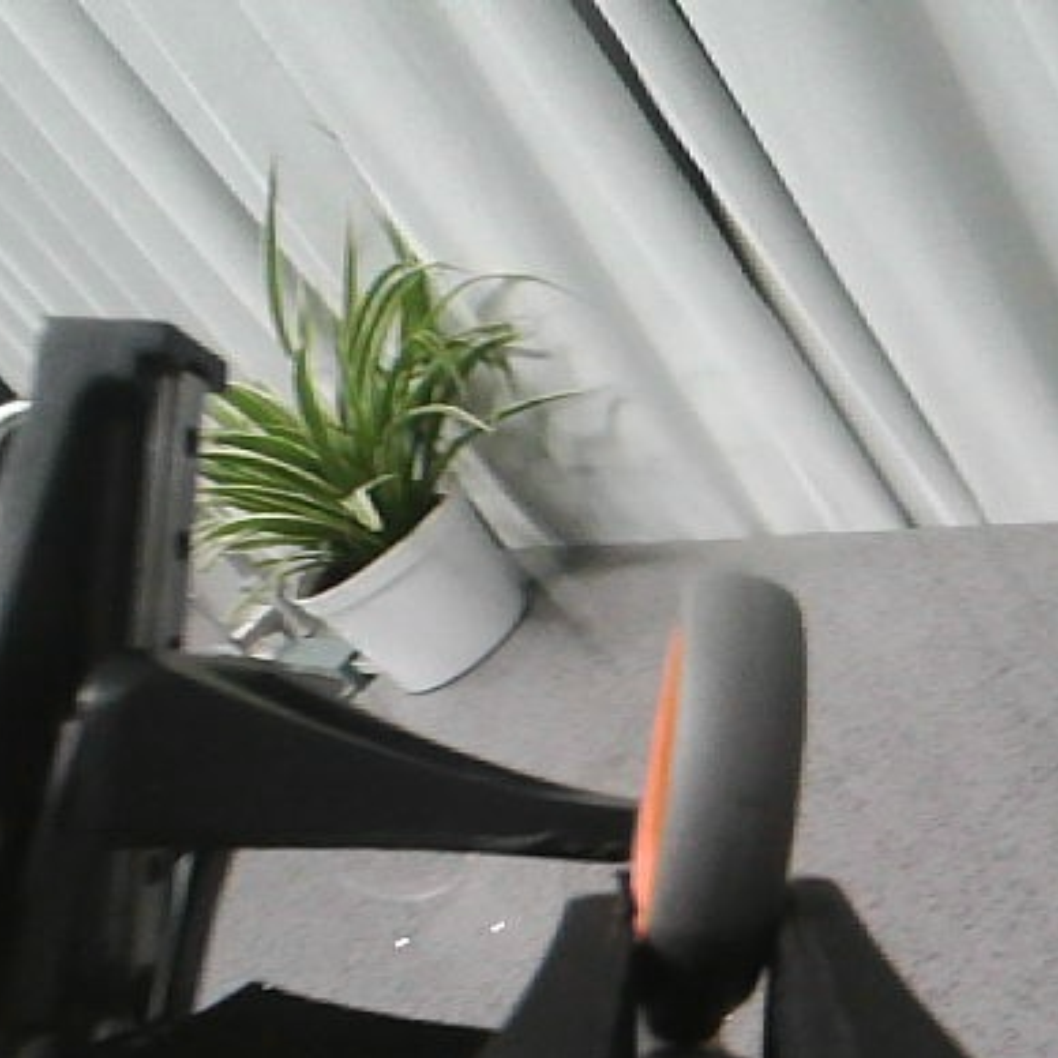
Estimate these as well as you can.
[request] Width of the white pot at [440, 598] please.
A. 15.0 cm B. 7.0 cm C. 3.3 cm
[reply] A. 15.0 cm
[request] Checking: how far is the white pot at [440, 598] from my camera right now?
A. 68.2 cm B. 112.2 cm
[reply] B. 112.2 cm
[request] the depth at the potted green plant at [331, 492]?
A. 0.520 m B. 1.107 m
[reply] B. 1.107 m
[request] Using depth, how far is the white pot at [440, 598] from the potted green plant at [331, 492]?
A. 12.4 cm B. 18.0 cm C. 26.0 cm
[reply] A. 12.4 cm
